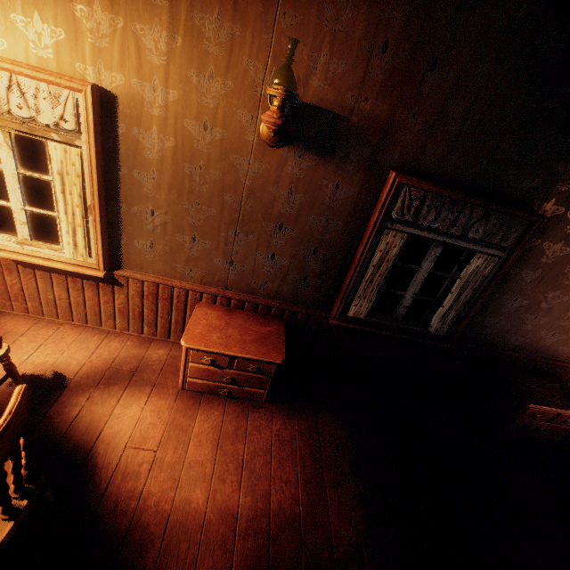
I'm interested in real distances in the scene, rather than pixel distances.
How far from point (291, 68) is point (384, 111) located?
80 cm

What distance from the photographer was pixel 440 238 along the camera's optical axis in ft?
9.16

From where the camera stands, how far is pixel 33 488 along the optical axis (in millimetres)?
1611

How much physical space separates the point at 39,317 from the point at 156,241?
1.74 meters

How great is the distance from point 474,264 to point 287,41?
2.64 metres

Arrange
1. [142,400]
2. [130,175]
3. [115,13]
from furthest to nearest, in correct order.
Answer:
[142,400] > [130,175] > [115,13]

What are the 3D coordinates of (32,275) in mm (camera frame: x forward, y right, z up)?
(2945, -2609, 97)

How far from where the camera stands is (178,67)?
6.95 ft

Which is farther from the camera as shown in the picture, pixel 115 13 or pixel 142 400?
pixel 142 400

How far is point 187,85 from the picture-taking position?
7.13 ft

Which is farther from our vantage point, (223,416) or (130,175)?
(223,416)

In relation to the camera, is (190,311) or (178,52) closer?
(178,52)

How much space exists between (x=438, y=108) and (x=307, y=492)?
3351mm

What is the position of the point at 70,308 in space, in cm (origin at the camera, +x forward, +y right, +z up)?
(316, -238, -26)

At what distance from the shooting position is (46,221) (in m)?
4.28

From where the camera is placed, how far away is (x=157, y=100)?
2.22 m

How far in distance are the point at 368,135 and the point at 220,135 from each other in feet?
4.02

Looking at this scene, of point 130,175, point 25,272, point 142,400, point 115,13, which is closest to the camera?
point 115,13

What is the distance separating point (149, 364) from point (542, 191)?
425 cm

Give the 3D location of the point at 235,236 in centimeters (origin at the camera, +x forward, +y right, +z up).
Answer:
(280, -49, 48)

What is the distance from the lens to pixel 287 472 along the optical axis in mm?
2527

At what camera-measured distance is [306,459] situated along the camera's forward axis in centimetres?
267

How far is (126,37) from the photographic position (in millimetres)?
2027
